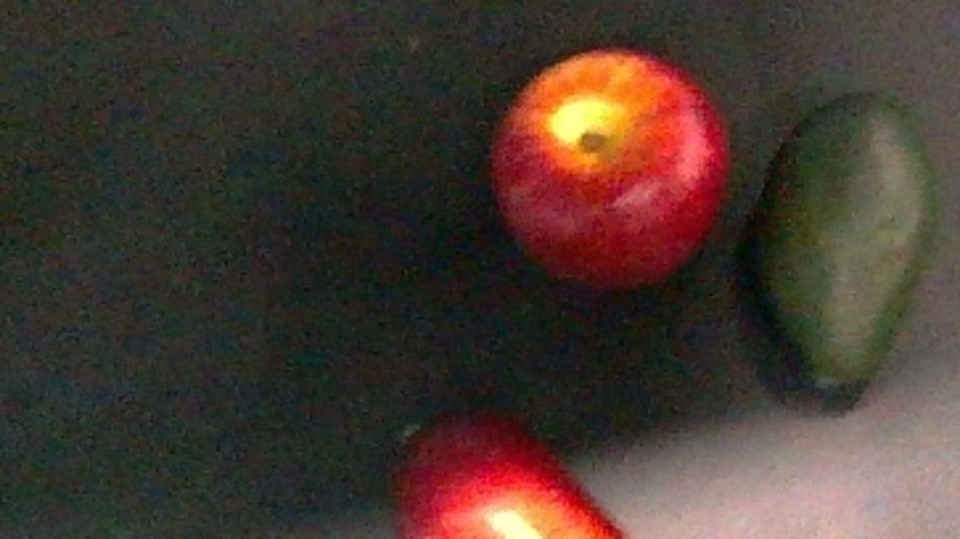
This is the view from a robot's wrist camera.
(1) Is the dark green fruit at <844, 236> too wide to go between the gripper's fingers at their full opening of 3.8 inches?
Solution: no
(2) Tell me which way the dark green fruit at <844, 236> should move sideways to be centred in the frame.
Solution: left
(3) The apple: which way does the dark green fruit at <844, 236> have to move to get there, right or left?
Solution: left
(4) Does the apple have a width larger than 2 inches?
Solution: yes
